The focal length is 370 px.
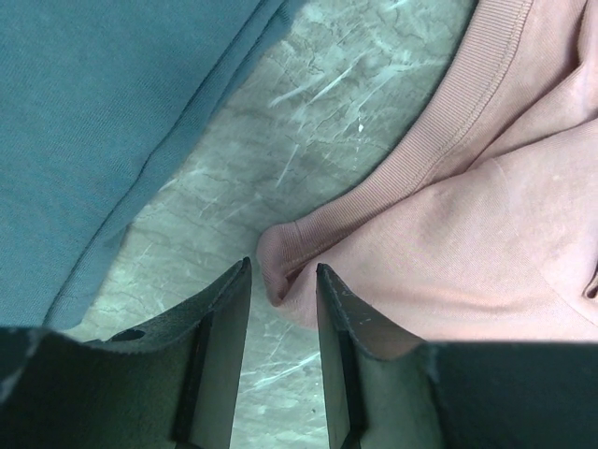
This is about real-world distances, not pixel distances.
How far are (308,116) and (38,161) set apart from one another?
97mm

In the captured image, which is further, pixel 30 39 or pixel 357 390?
pixel 30 39

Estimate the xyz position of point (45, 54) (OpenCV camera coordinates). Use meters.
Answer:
(-0.073, -0.050, 0.105)

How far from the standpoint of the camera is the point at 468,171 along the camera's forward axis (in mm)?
163

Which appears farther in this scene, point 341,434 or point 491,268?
point 491,268

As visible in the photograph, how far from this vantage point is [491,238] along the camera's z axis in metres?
0.170

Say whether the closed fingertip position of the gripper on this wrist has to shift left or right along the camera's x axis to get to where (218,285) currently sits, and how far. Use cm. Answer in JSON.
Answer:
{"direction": "left", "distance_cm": 1.9}

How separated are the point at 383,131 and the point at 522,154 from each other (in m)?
0.061

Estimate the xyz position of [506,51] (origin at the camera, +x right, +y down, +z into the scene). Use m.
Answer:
(0.083, -0.070, 0.144)

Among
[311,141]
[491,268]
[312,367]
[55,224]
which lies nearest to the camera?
[55,224]

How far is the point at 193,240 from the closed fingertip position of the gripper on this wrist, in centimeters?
4.5

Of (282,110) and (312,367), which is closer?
(282,110)

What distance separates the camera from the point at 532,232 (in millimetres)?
175

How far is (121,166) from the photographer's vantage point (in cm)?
12.5

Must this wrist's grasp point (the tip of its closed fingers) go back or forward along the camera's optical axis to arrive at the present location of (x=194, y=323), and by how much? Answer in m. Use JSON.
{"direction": "back", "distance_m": 0.065}

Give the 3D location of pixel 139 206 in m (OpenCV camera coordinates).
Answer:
(-0.059, -0.008, 0.137)

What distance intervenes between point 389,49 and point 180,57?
80 millimetres

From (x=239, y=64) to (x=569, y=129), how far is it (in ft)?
0.470

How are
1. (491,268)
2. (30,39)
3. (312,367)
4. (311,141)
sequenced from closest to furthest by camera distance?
(30,39) < (311,141) < (491,268) < (312,367)

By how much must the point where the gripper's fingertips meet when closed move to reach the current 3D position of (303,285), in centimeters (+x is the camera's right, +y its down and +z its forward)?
(0.8, 0.9, 1.5)

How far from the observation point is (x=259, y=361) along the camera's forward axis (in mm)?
208

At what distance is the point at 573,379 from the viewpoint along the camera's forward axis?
0.103 feet

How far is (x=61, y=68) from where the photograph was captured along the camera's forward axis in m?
0.107

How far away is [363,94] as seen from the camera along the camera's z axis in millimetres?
147

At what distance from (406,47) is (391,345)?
0.120 metres

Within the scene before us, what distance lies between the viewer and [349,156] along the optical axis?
6.26 inches
